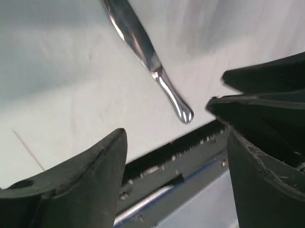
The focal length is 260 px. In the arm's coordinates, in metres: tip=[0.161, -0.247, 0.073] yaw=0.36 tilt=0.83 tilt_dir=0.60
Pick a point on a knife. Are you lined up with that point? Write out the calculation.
Knife: pixel (139, 40)
Spot straight below the gripper: (108, 91)
Gap right in the image ≈ 0.030 m
Gap up in the image ≈ 0.029 m
Image right, in the arm's axes = (cos(yaw), sin(yaw)) = (cos(0.36), sin(0.36)) = (0.936, 0.352)
Image up, in the arm's axes = (-sin(yaw), cos(yaw)) = (-0.352, 0.936)
Move = gap right * image right + gap up * image up = 0.030 * (0.936, 0.352) + 0.029 * (-0.352, 0.936) = (0.018, 0.038) m
Goal = tip + move = (0.161, -0.247) + (0.018, 0.038) = (0.179, -0.209) m
Length of the move = sqrt(0.018^2 + 0.038^2) = 0.042 m
Lined up (within 0.02 m)? 0.042 >= 0.02, so no
